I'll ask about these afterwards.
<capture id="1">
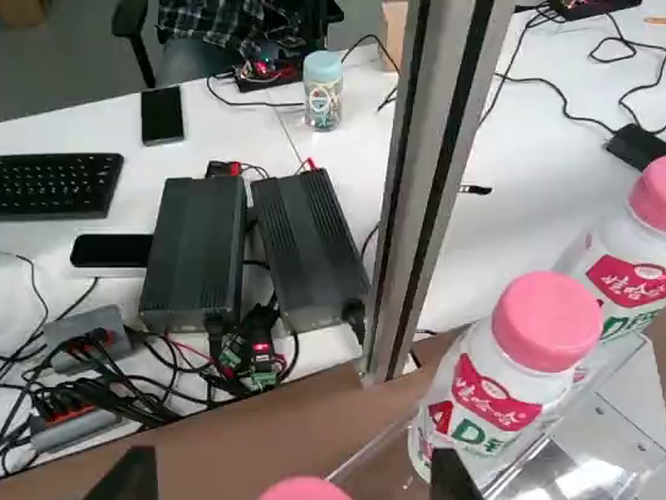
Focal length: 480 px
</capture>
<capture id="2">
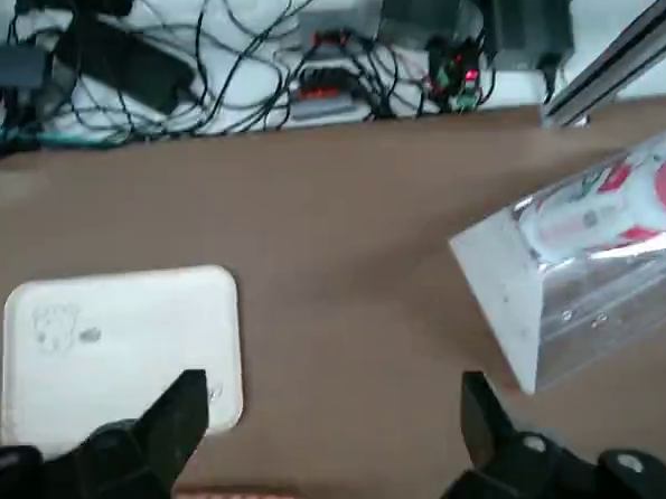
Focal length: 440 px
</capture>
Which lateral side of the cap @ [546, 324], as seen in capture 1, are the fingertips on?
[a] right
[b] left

b

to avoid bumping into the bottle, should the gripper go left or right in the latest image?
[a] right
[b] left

b

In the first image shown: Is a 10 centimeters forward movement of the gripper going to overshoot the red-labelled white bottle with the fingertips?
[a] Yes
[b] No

a

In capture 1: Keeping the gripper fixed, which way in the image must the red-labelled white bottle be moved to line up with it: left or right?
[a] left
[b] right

a

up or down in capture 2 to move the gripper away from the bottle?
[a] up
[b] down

b

